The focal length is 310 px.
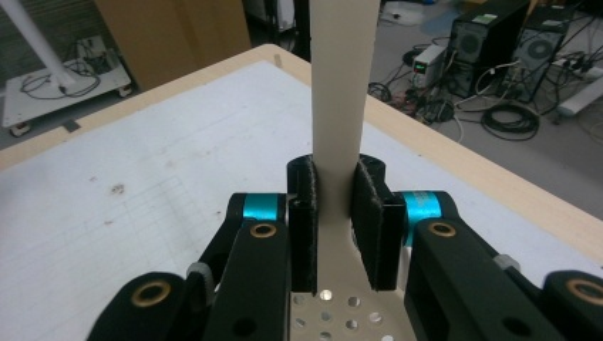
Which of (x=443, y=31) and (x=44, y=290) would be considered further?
(x=443, y=31)

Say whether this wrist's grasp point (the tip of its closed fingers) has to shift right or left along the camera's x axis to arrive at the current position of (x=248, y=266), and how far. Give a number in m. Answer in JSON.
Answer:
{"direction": "left", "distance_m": 0.019}

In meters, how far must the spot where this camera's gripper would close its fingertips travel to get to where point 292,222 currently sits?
0.034

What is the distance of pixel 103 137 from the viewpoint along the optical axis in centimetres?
50.1

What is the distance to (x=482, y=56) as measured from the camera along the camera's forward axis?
1365 mm

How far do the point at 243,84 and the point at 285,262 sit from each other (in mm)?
550

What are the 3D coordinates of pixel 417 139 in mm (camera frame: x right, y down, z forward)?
(166, -44, 438)

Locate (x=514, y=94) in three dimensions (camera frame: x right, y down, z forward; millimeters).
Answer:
(993, -357, 1426)

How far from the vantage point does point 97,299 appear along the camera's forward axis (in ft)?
0.997

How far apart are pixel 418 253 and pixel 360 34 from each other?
5.4 cm

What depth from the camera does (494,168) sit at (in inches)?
15.26

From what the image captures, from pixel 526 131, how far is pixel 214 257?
160.4 cm

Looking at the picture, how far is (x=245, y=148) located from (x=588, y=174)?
1.352 m

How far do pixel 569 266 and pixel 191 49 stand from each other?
2013mm

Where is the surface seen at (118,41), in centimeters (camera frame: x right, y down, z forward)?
(-100.9, -71.6, 169.7)

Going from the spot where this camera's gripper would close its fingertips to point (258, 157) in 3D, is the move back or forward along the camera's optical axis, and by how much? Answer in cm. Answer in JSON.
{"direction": "forward", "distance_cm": 31.3}

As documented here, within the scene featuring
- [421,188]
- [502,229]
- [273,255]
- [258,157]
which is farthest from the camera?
[258,157]

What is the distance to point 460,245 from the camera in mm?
64

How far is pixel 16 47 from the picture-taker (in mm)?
2038

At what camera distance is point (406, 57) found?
186.6 cm

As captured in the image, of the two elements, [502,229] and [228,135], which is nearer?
[502,229]

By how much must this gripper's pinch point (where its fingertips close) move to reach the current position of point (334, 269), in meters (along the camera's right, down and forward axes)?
(0.005, 0.032, 0.013)

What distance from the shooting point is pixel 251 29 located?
90.26 inches

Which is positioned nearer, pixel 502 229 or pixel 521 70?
pixel 502 229

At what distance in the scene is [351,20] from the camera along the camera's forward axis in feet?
0.241

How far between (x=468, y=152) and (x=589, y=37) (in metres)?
2.040

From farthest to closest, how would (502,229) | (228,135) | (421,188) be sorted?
(228,135)
(421,188)
(502,229)
